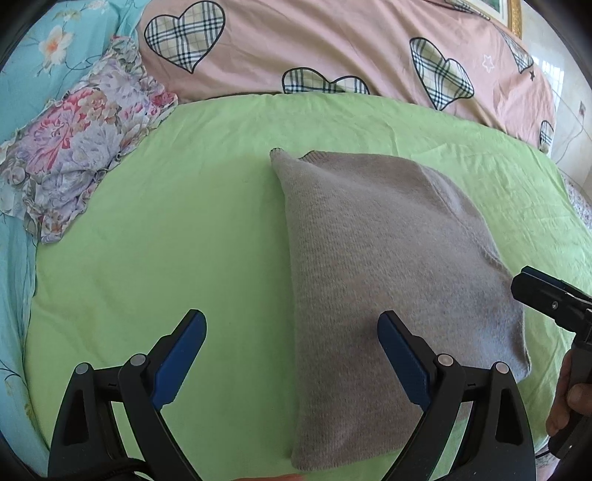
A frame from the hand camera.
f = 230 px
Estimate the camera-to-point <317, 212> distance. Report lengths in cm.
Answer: 17.1 centimetres
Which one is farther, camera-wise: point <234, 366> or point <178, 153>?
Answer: point <178, 153>
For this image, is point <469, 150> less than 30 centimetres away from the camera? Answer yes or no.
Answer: no
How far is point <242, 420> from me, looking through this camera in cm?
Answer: 12.8 centimetres
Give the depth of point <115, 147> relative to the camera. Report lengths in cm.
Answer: 32.2 centimetres
